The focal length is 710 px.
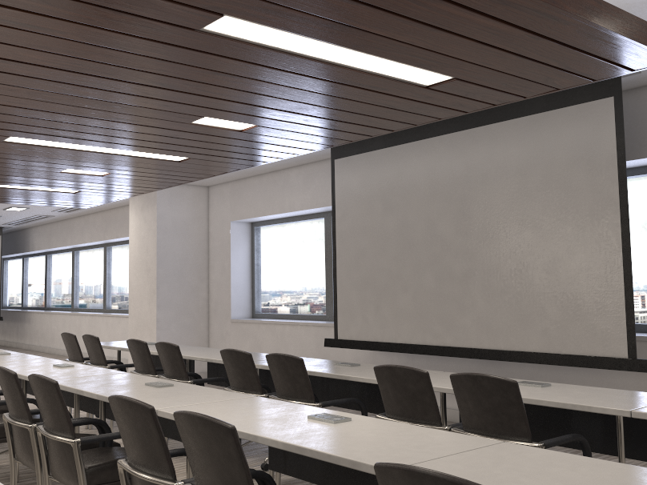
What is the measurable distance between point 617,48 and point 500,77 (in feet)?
2.08

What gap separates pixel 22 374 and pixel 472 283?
368 cm

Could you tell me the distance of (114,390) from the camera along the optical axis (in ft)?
13.0

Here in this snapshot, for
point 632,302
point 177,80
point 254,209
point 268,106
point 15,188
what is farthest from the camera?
point 254,209

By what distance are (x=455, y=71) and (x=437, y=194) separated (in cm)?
288

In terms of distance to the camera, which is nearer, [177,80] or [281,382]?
[177,80]

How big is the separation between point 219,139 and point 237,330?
525 centimetres

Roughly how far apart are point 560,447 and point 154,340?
6085 millimetres

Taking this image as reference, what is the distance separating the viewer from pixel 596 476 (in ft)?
6.82

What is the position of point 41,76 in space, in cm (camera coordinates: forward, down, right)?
(366, -87, -148)

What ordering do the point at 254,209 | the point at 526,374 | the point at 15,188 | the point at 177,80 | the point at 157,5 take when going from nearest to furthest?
1. the point at 157,5
2. the point at 177,80
3. the point at 526,374
4. the point at 15,188
5. the point at 254,209

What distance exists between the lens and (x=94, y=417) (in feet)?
25.0

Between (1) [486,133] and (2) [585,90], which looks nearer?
(2) [585,90]

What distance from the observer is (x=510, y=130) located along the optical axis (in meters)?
5.98

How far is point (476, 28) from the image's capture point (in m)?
3.11

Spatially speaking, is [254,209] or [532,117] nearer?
[532,117]

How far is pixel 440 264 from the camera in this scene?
651 cm

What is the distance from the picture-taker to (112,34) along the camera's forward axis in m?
3.08

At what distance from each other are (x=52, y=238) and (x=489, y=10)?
14696 millimetres

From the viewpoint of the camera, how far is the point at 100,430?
3.95m

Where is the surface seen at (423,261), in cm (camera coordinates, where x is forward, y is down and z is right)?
(667, 18, 93)

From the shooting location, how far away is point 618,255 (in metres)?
5.25

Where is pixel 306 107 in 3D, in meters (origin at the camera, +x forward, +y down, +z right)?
(4.41, -0.84, -0.11)
